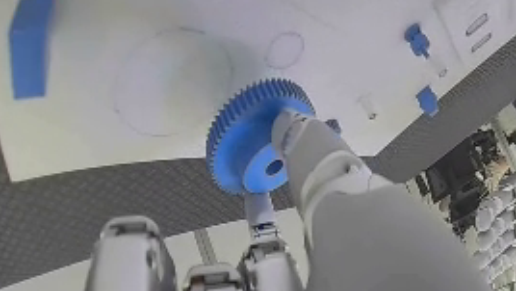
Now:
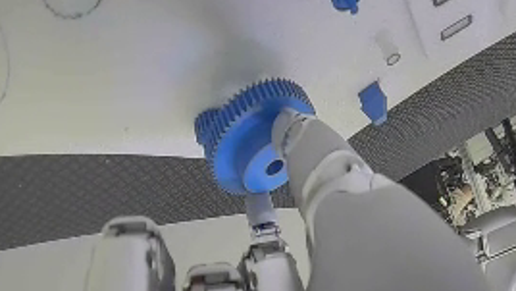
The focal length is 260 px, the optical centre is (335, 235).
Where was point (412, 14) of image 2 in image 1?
[454, 44]
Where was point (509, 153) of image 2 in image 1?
out of view
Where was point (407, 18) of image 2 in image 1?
[449, 46]
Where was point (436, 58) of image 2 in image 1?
[469, 63]
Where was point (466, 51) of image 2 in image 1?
[489, 53]
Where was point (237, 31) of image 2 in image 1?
[358, 72]
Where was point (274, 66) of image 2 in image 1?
[372, 89]
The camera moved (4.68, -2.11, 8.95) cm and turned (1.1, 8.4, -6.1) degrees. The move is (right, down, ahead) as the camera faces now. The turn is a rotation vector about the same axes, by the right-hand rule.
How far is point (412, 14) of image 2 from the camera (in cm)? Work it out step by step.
In image 1: (454, 44)
Lens distortion: too large to triangulate
Estimated depth ~ 13.0 cm
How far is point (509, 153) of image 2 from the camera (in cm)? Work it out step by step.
In image 1: out of view, so can't triangulate
Estimated depth ~ 62.9 cm
